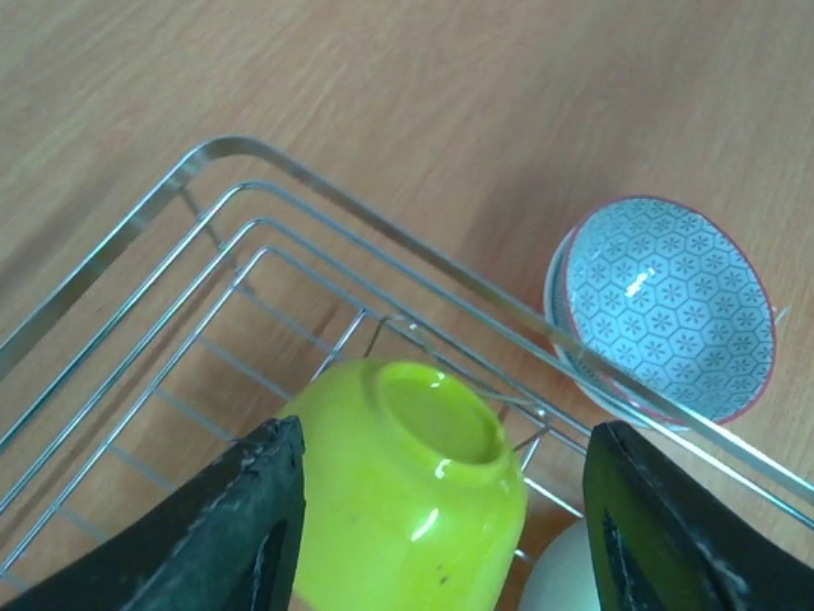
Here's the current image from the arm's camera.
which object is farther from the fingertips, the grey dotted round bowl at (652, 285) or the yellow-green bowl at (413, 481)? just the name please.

the grey dotted round bowl

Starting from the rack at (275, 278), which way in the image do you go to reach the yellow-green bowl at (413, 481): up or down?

down

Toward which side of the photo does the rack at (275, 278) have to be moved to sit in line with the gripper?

right

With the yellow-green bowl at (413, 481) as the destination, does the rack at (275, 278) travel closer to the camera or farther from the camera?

closer

